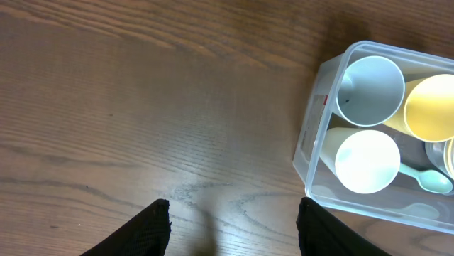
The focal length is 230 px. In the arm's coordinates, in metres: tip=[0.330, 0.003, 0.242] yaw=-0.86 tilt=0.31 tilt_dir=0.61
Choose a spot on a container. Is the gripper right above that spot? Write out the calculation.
Container: at (434, 209)
Spot straight below the gripper: (222, 126)
Error right in the picture ≈ 0.338 m
Error up in the picture ≈ -0.131 m
Picture right, in the arm's axes = (cos(yaw), sin(yaw)) = (cos(-0.86), sin(-0.86)) = (0.652, -0.758)
Picture up, in the arm's axes = (-sin(yaw), cos(yaw)) = (0.758, 0.652)
Move = error right × picture right + error up × picture up = 0.338 × (0.652, -0.758) + (-0.131) × (0.758, 0.652) = (0.121, -0.342) m
Goal = tip + move = (0.330, 0.003) + (0.121, -0.342) = (0.451, -0.339) m
Distance to move = √(0.121² + (-0.342)²) = 0.363 m
Lined up (within 0.02 m)? 0.363 ≥ 0.02, so no
